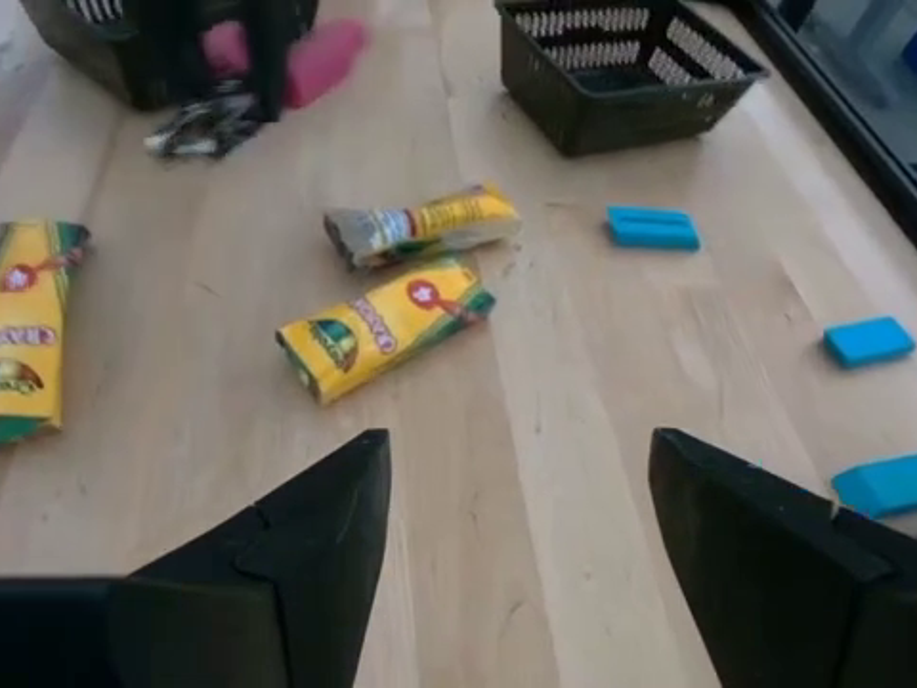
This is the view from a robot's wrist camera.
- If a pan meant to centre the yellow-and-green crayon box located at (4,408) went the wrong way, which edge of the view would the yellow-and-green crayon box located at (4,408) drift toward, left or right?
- Left.
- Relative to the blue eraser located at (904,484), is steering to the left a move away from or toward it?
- Away from.
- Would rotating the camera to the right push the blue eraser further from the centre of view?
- No.
